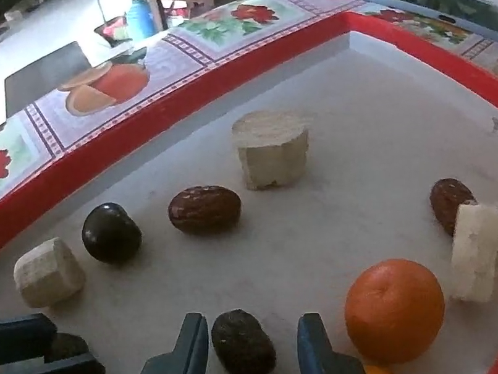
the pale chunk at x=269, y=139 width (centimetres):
3.2
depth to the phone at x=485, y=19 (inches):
10.5
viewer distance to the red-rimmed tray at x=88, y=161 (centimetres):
18.3
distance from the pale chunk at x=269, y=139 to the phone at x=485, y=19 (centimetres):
28.5
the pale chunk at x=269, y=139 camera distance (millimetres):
162
